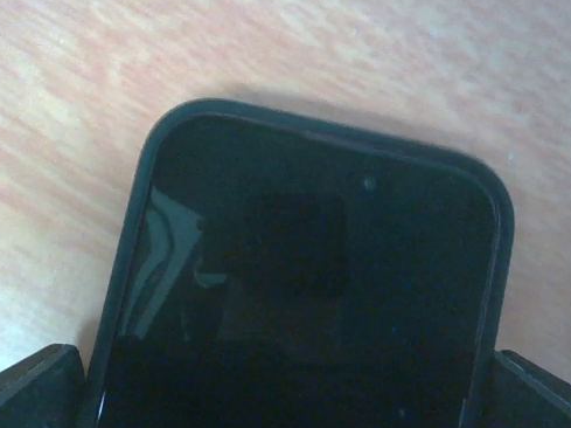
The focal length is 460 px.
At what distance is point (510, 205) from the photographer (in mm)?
98

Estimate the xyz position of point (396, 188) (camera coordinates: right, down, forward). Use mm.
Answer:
(23, -5, 95)

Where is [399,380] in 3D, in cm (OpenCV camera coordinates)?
(2.3, 3.4, 9.3)

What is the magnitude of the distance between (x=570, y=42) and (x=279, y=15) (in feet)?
0.221

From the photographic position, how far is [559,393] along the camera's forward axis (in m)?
0.072

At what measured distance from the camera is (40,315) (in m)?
0.094

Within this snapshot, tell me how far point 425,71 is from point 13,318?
10.3 centimetres

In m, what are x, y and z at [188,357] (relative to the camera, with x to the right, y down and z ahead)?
(-0.019, 0.028, 0.090)

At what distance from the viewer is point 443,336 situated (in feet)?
0.309

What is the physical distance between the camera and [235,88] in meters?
0.100

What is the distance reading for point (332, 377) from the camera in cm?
9.2

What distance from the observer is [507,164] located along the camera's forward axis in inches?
4.07

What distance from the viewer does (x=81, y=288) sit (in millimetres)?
95

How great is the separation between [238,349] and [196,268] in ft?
0.059

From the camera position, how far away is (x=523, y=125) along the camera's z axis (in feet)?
0.341

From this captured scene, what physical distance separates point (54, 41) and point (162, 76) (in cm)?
2.5

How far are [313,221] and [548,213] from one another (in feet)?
0.178
